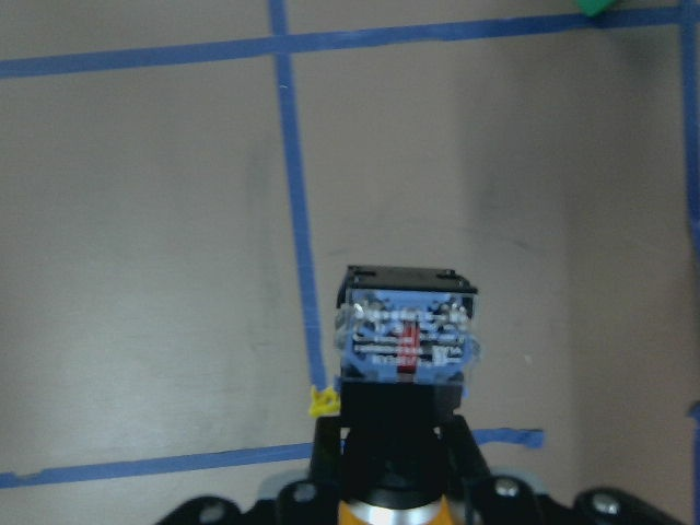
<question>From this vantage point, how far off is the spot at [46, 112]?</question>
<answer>It's 28.2 centimetres away.</answer>
